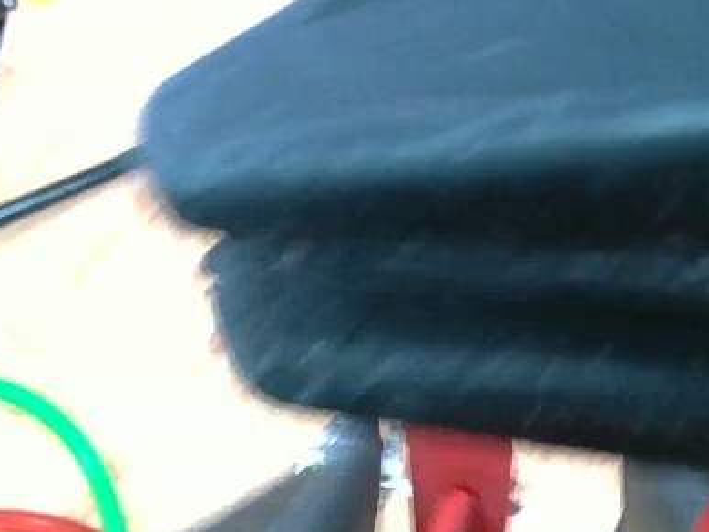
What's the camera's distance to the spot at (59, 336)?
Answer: 51.1 centimetres
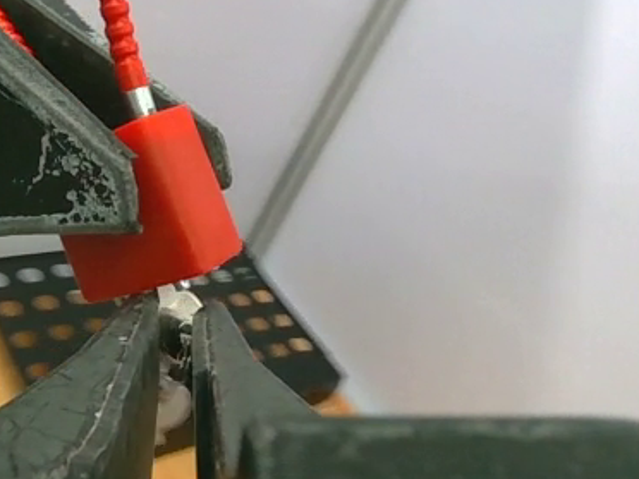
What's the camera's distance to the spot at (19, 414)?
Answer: 8.1 centimetres
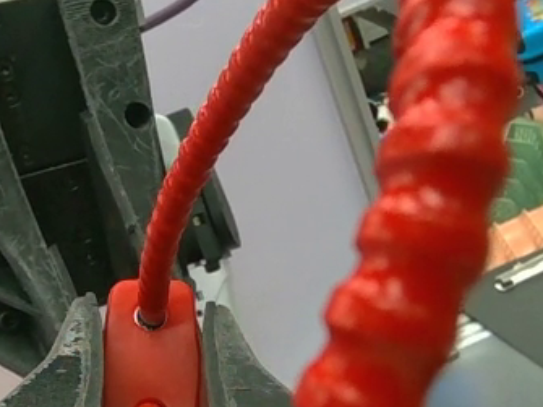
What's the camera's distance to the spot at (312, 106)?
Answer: 82.0 centimetres
